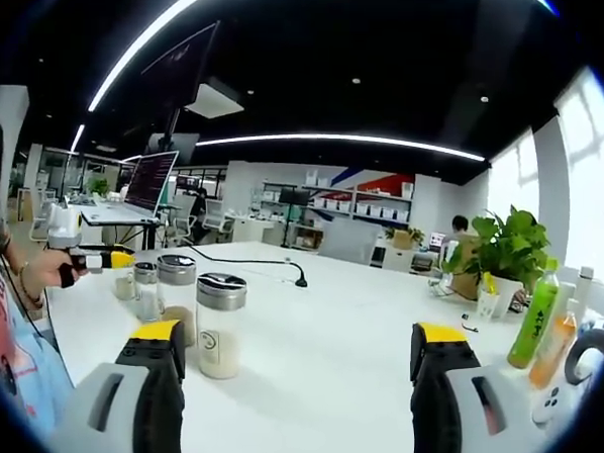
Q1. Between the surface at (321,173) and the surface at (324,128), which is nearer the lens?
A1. the surface at (324,128)

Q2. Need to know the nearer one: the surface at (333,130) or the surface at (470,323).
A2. the surface at (470,323)

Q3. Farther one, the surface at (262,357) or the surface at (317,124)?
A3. the surface at (317,124)

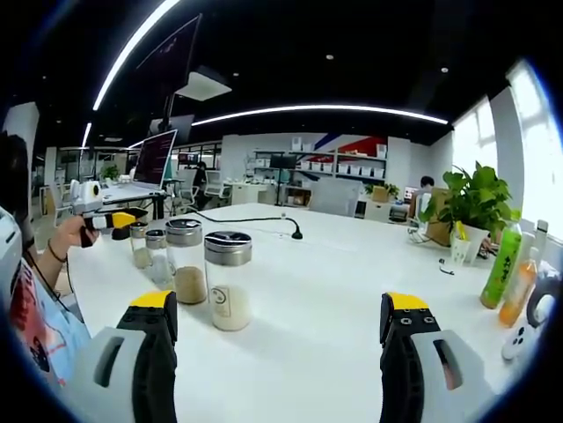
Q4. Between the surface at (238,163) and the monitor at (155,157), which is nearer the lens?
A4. the monitor at (155,157)

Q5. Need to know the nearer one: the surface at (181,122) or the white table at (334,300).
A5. the white table at (334,300)

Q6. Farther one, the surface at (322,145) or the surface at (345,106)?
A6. the surface at (322,145)

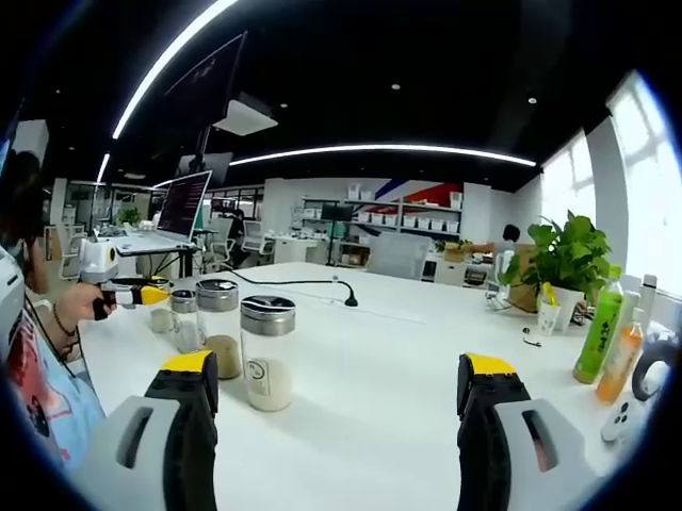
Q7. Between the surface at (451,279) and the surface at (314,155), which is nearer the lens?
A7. the surface at (451,279)

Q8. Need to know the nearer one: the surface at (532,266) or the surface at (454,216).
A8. the surface at (532,266)

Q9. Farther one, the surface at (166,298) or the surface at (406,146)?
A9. the surface at (406,146)

